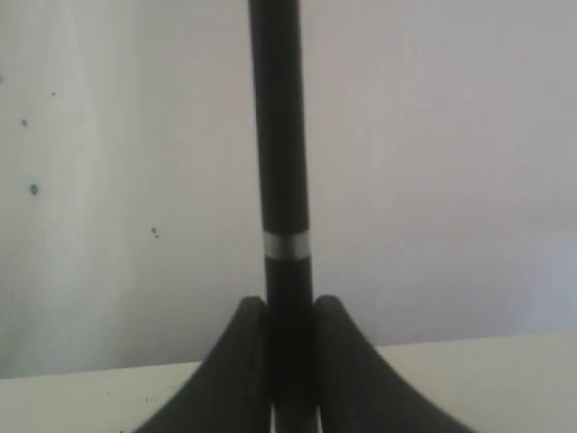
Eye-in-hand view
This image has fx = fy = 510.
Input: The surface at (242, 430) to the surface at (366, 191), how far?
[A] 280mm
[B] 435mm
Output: B
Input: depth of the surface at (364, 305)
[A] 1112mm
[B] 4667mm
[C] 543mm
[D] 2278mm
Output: C
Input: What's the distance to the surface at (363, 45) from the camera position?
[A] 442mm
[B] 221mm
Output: A
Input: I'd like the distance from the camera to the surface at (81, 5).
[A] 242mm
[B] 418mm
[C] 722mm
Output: B
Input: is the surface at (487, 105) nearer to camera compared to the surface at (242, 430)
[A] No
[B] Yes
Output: A
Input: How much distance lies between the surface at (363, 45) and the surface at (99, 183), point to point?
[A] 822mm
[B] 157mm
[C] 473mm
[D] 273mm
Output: D
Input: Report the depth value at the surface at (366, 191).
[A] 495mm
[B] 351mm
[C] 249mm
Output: A
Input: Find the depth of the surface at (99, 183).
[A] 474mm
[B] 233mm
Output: A
